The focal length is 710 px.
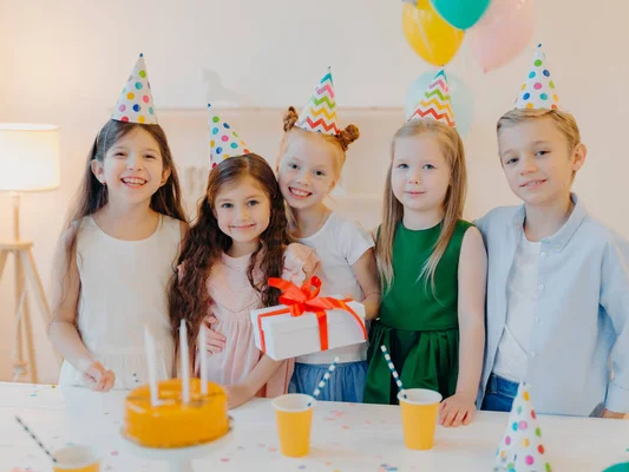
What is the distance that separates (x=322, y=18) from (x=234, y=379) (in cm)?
228

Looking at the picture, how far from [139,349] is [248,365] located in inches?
11.5

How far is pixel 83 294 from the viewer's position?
5.98 ft

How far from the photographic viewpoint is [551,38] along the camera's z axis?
3.40 m

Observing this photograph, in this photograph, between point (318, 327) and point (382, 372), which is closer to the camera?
point (318, 327)

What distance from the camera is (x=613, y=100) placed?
3416 mm

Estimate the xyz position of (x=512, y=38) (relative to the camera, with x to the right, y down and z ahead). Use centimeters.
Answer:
(74, -74, 266)

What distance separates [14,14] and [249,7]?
1215 millimetres

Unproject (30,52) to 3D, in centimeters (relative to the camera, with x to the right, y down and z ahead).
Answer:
(-146, -94, 366)

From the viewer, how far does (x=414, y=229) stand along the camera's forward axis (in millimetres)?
1840

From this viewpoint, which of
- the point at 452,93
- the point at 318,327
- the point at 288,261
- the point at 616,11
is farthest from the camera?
the point at 616,11

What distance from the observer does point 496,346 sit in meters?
1.73

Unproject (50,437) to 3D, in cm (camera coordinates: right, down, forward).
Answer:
(-51, 39, 137)

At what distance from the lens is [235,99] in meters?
3.58

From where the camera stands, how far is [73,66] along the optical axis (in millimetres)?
3651

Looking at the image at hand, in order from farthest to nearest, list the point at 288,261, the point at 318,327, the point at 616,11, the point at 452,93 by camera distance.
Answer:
the point at 616,11 → the point at 452,93 → the point at 288,261 → the point at 318,327

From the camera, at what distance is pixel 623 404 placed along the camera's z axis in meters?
1.66

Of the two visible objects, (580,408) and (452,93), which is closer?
(580,408)

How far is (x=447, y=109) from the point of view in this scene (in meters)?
1.86

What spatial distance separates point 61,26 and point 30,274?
50.3 inches

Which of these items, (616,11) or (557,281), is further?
(616,11)

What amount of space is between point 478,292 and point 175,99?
7.70 feet

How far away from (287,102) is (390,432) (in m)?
2.42
